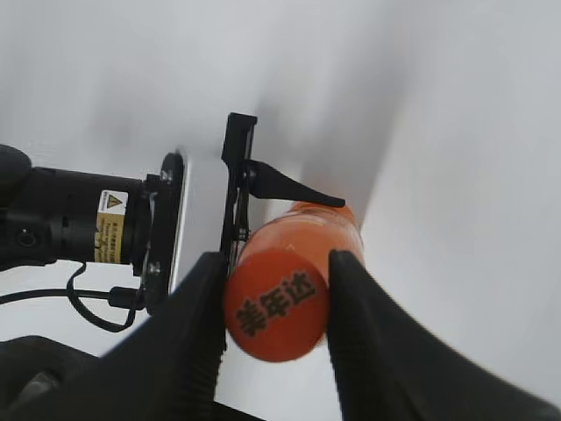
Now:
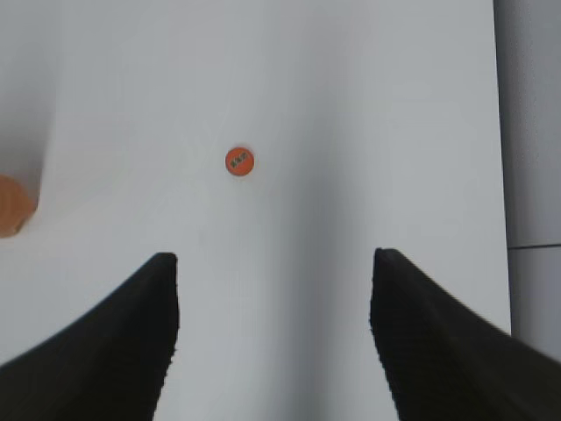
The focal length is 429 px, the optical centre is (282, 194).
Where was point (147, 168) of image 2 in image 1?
[483, 228]
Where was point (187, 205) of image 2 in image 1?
[521, 283]
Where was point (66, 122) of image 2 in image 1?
[397, 152]
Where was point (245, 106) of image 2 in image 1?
out of view
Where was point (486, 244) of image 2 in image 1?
out of view
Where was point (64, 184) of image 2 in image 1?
[381, 225]
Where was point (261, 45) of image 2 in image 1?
out of view
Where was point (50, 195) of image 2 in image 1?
[363, 234]
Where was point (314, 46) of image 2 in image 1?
out of view
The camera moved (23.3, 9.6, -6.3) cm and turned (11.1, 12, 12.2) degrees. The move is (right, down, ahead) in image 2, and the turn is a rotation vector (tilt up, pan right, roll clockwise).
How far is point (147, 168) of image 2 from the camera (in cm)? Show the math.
Match in image 1: (483, 228)
Lens distortion: small
Without the rotation = (483, 228) rotated by (-11.1, -12, -12.2) degrees = (397, 275)
Parallax in x = 397 - 147 = 250 px
Pixels from centre = 397 - 282 = 115 px
Depth = (focal length * move right - pixels from centre * move ahead) / parallax = (429 * 23.3 - 115 * (-6.3)) / 250 = (9995.7 - (-724.5)) / 250 = 10720.2 / 250 = 42.9 cm
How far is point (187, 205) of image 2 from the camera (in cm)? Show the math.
Match in image 1: (521, 283)
Lens distortion: small
Without the rotation = (521, 283) rotated by (-11.1, -12, -12.2) degrees = (443, 319)
Parallax in x = 443 - 187 = 256 px
Pixels from centre = 443 - 282 = 161 px
Depth = (focal length * move right - pixels from centre * move ahead) / parallax = (429 * 23.3 - 161 * (-6.3)) / 256 = (9995.7 - (-1014.3)) / 256 = 11010 / 256 = 43.0 cm
